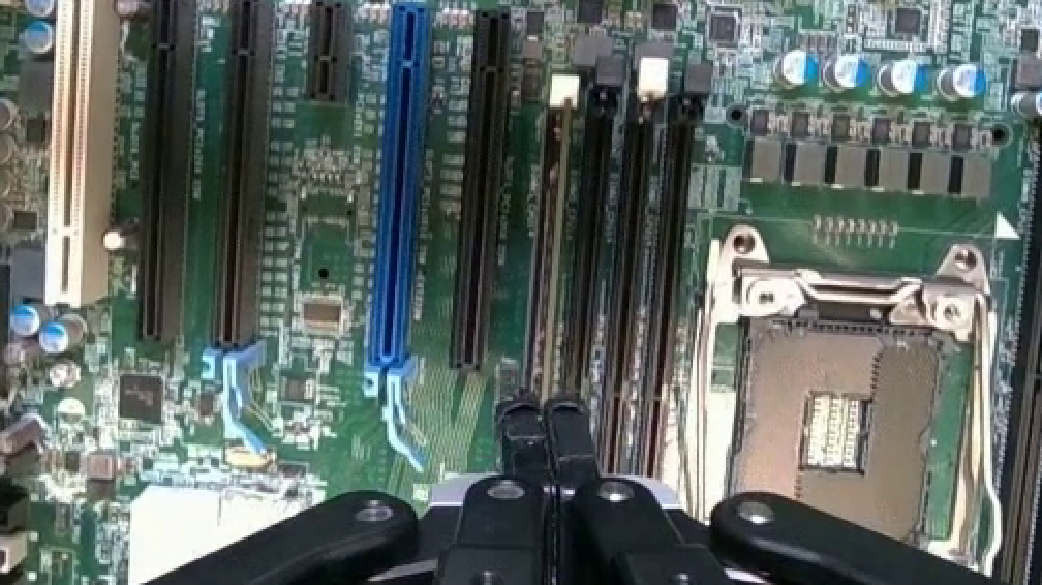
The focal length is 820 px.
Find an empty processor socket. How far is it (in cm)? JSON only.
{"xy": [840, 414], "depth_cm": 20.7}
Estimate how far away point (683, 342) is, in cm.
20.8
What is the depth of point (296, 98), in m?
0.210
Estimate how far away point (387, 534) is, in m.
0.098
